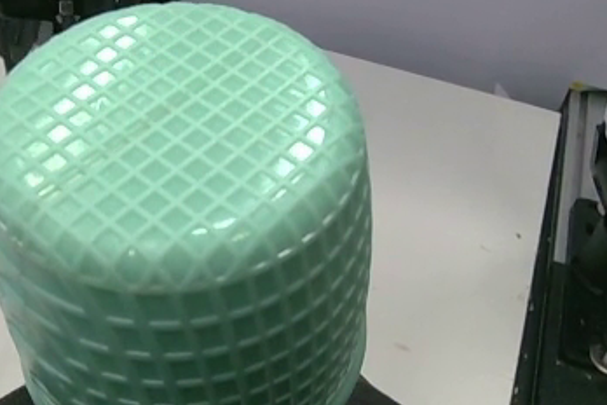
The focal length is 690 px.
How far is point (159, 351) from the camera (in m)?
0.062
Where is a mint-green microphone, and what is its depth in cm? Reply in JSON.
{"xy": [173, 168], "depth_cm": 6.0}
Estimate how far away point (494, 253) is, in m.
0.601
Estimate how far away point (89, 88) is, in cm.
6.6
